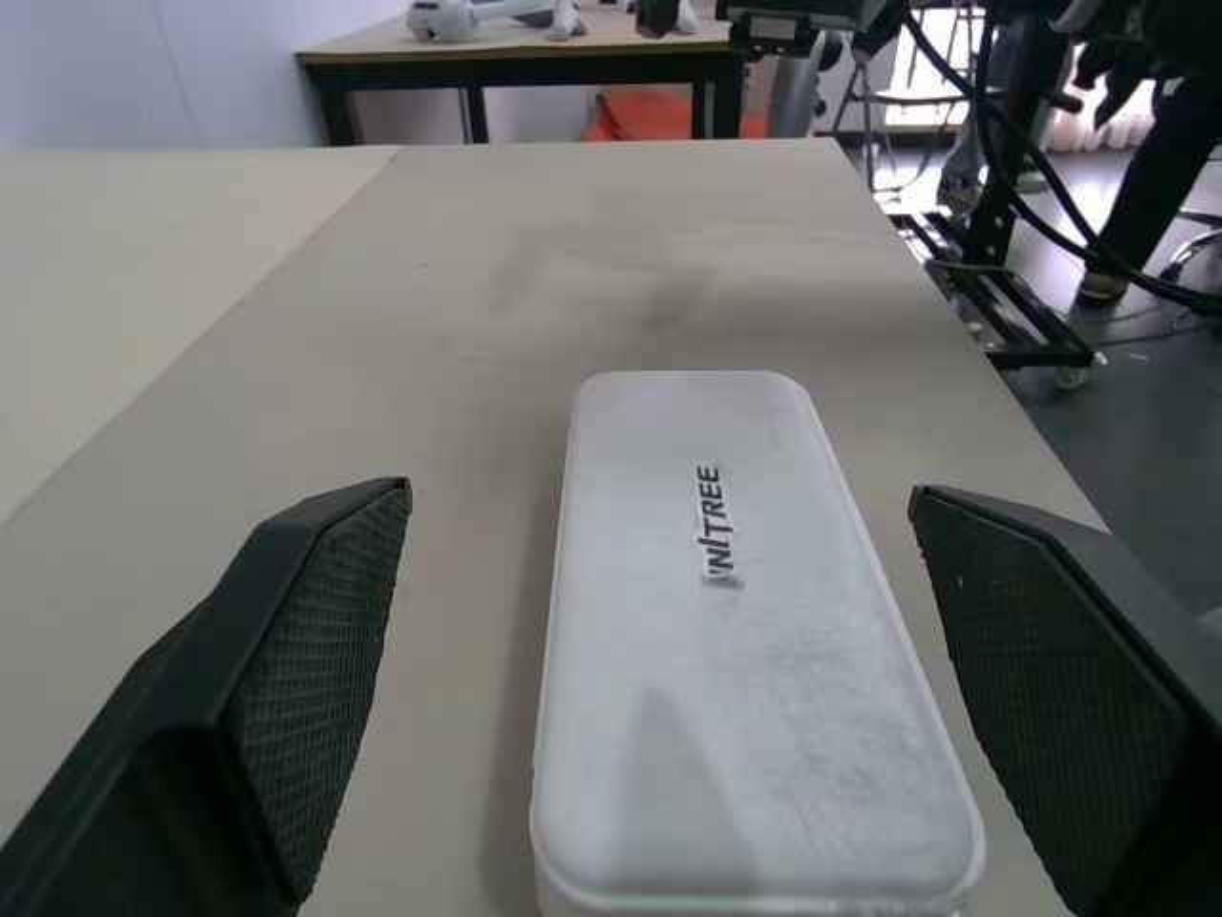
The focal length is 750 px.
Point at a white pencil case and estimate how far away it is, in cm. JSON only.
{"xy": [737, 658], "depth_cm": 16.3}
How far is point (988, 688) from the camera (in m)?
0.083
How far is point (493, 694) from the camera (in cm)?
18.1
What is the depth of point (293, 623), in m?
0.066
